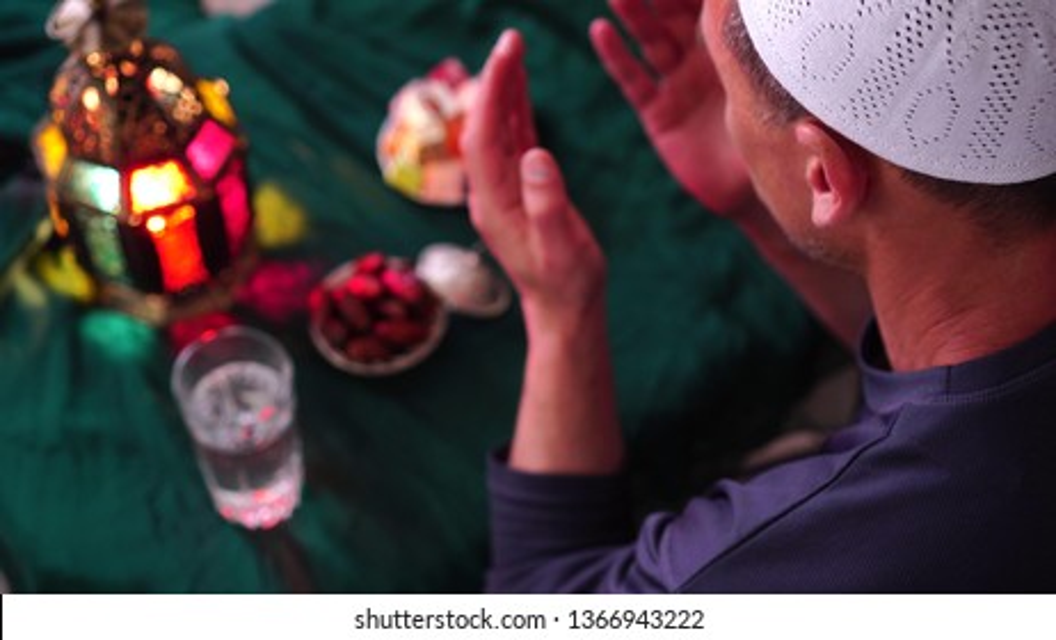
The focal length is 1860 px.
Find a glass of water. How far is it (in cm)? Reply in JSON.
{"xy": [243, 424], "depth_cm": 110.4}
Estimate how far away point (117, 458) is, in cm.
111.2
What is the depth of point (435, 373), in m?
1.158
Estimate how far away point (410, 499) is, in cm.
111.0
